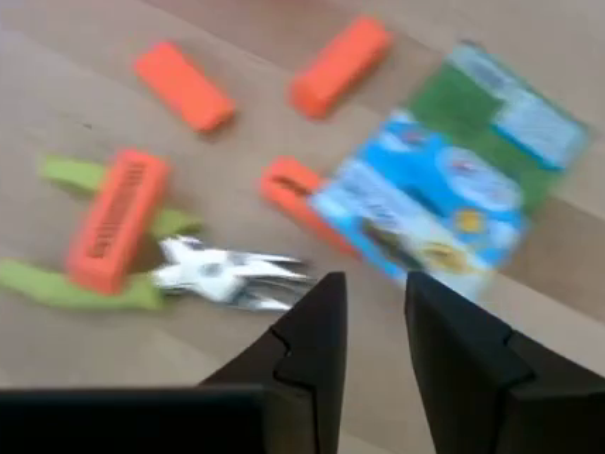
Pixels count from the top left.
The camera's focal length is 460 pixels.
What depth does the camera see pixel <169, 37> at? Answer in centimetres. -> 23.9cm
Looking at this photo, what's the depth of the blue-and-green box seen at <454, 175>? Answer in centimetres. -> 18.1cm
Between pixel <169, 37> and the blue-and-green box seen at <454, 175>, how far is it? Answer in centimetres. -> 16.2cm
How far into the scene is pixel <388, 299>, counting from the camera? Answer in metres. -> 0.206m
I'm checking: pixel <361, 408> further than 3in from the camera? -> yes
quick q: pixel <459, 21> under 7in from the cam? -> no
